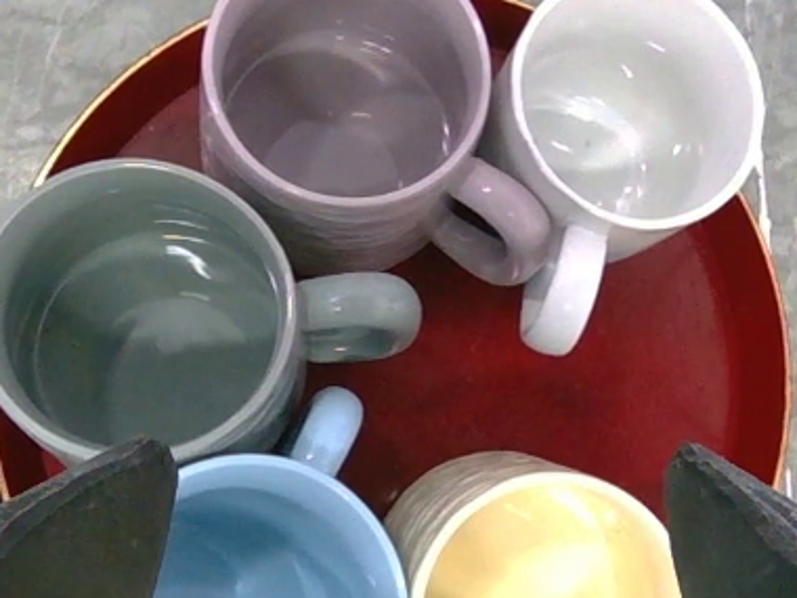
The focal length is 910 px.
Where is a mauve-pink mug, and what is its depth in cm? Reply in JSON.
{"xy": [342, 80], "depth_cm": 35.9}
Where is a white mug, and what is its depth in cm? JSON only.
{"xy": [632, 93], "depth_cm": 34.5}
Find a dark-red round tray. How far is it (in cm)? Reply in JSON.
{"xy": [741, 345], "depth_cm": 38.1}
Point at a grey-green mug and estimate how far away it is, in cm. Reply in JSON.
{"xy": [131, 313], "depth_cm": 33.6}
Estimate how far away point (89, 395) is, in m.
0.327
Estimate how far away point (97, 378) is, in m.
0.330
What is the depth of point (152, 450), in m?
0.141
